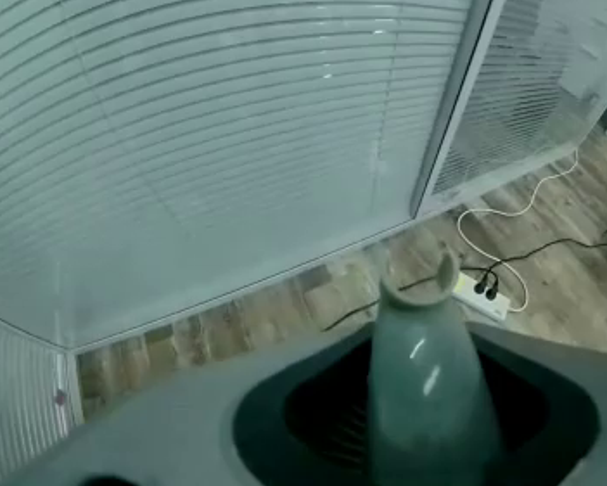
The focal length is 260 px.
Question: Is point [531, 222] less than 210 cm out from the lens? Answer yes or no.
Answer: Yes.

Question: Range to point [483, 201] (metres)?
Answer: Estimated at 0.962 m.

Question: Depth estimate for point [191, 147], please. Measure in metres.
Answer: I'd say 0.466 m.

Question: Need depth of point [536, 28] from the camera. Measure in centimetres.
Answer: 33.4 cm.

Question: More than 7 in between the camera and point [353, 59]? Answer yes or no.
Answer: Yes.

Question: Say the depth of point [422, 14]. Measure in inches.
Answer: 12.8 in, roughly.

